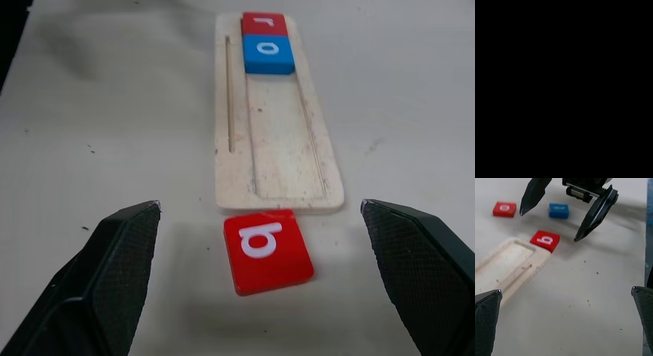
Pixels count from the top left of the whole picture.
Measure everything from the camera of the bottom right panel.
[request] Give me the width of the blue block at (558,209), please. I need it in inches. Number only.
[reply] 1.2
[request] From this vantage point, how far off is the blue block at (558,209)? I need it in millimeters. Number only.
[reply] 290
